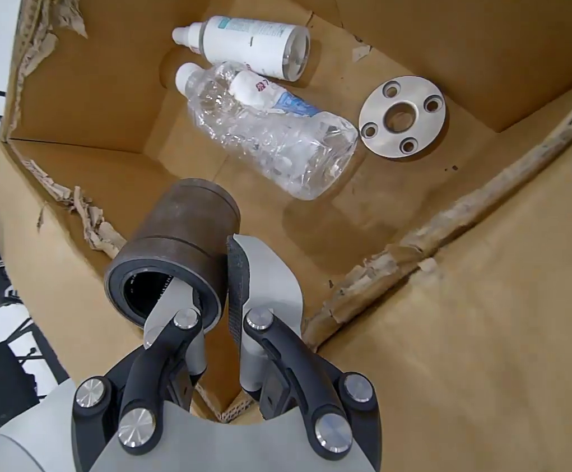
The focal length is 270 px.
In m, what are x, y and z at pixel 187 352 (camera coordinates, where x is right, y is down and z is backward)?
(-0.032, 0.038, -0.081)

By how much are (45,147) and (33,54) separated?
81 mm

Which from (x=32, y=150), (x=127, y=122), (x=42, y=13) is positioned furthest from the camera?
(x=127, y=122)

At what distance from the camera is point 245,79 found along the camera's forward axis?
0.22 meters

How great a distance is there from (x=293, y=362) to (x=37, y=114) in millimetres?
298

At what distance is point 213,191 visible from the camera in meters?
0.14

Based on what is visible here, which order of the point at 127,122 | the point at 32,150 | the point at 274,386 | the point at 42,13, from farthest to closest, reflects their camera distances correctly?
1. the point at 127,122
2. the point at 32,150
3. the point at 42,13
4. the point at 274,386

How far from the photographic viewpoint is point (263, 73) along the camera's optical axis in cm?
23.9

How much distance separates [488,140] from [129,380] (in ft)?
0.87

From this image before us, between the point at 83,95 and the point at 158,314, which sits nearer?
the point at 158,314

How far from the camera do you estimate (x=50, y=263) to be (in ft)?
0.62

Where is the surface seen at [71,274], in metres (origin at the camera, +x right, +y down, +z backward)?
(-0.161, 0.029, -0.179)

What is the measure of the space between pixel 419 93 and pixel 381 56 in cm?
5.2

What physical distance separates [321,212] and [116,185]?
20.5 centimetres

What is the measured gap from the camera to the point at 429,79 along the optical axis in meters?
0.21

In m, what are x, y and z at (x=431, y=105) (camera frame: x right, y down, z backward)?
(0.108, -0.097, -0.215)

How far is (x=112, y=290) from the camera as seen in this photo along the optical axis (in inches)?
4.06

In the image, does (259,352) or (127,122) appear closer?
(259,352)

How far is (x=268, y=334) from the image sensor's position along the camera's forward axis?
8.0cm

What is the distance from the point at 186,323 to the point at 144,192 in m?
0.23

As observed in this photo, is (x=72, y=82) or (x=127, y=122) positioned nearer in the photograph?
(x=72, y=82)

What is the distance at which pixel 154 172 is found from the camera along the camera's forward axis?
0.31 metres

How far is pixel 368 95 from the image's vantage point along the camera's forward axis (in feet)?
0.80
